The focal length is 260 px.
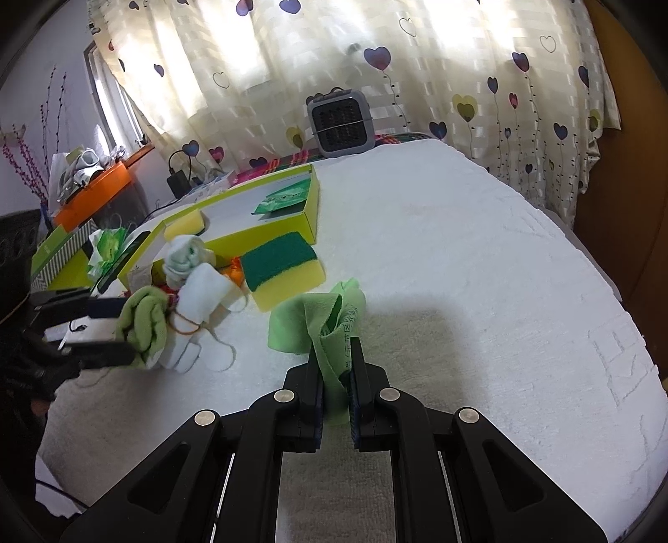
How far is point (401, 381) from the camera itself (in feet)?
0.405

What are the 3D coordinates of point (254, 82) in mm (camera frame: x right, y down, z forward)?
(-187, -476, 465)

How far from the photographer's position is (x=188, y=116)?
1.628 ft

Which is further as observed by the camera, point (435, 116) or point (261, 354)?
point (435, 116)

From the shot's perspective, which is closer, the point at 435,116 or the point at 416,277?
the point at 416,277

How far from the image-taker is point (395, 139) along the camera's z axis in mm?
506

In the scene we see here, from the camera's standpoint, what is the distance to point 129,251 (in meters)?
0.387

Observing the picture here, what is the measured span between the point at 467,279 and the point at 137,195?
894mm

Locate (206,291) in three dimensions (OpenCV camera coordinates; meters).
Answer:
(-0.087, 0.008, 0.164)

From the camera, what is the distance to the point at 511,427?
85 mm

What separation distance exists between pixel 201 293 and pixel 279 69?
56.8cm

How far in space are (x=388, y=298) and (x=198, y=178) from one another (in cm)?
65.4

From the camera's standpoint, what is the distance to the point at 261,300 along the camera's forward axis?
179mm

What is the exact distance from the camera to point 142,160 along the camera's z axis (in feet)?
1.858

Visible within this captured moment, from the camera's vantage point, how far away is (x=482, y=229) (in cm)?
19.4

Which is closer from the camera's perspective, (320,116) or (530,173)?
(320,116)

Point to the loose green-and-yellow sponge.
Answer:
(284,270)

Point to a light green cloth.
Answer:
(330, 330)

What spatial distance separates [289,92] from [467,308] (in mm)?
594
